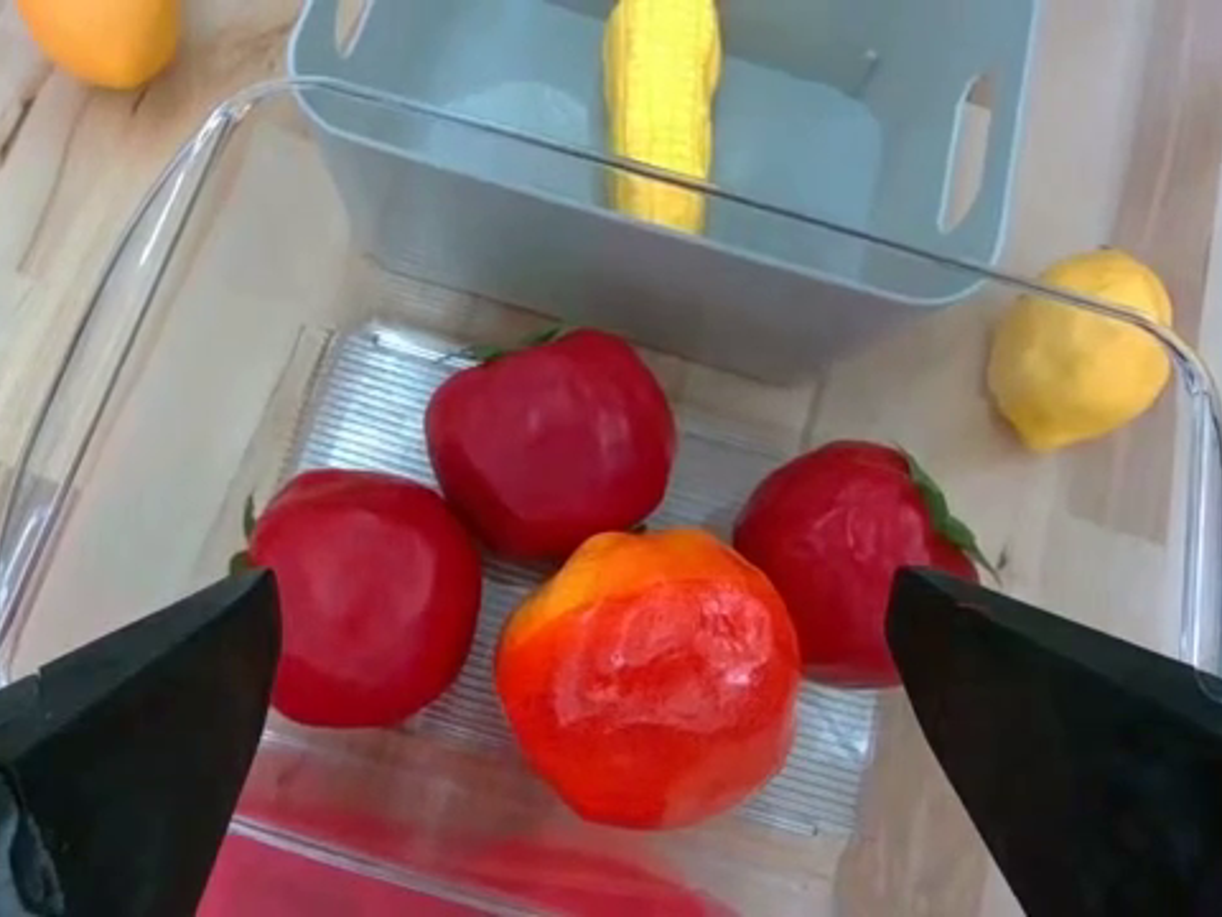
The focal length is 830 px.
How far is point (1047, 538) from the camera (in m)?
0.279
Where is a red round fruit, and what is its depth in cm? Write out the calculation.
Pixel: (362, 543)
Edges: (364, 472), (364, 724)
Size in pixels = 724 − 472 = 252 px
Real size ≈ 6.2 cm
Depth = focal length × real size ÷ size in pixels = 830 × 6.2 ÷ 252 = 20.4 cm
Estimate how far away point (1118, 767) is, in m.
0.071
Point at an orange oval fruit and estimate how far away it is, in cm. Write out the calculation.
Pixel: (645, 653)
Edges: (550, 782), (764, 578)
Size in pixels = √((764 − 550)² + (782 − 578)²) = 296 px
Real size ≈ 6.9 cm
Depth = focal length × real size ÷ size in pixels = 830 × 6.9 ÷ 296 = 19.3 cm
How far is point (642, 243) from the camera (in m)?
0.216
